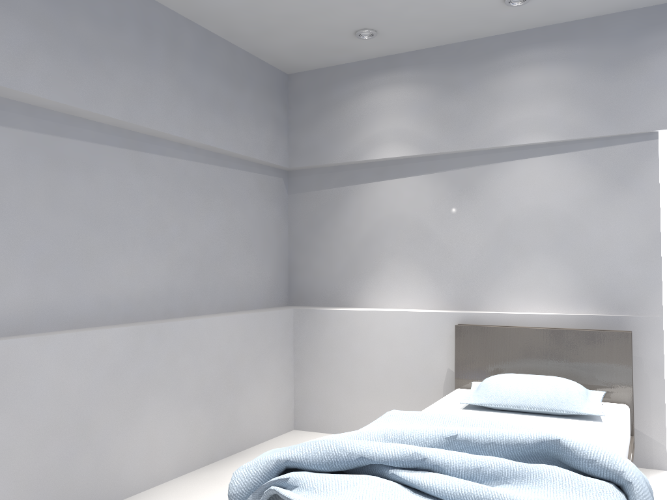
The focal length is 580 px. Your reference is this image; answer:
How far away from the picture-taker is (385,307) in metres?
4.27

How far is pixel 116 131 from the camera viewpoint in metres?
3.21

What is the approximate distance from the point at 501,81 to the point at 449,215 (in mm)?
959

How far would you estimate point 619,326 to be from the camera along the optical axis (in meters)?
3.49

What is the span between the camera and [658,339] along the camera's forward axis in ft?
11.2

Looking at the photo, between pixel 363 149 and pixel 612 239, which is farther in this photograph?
pixel 363 149

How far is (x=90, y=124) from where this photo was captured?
3.07 m

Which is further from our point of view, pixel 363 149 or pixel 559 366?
pixel 363 149

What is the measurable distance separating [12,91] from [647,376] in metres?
3.70

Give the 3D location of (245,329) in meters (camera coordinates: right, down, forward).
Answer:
(-0.59, 0.53, 3.87)

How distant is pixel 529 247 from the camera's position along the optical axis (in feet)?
12.4

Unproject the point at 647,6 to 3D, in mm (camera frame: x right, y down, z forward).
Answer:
(1877, -1457, 3449)

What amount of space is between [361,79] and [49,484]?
3251mm

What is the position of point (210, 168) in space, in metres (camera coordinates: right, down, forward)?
(-0.83, -0.55, 3.89)

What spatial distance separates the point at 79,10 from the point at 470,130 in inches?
97.0

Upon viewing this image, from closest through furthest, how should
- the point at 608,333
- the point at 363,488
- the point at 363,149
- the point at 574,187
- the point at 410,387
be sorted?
the point at 363,488 → the point at 608,333 → the point at 574,187 → the point at 410,387 → the point at 363,149

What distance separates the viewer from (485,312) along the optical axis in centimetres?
380

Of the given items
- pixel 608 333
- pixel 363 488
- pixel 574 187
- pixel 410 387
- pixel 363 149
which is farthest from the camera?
pixel 363 149

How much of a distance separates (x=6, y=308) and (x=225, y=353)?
1377 millimetres

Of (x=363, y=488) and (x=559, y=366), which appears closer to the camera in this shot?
(x=363, y=488)

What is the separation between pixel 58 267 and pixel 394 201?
2.32 m

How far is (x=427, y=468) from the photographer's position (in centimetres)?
195

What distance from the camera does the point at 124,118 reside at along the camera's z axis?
310cm
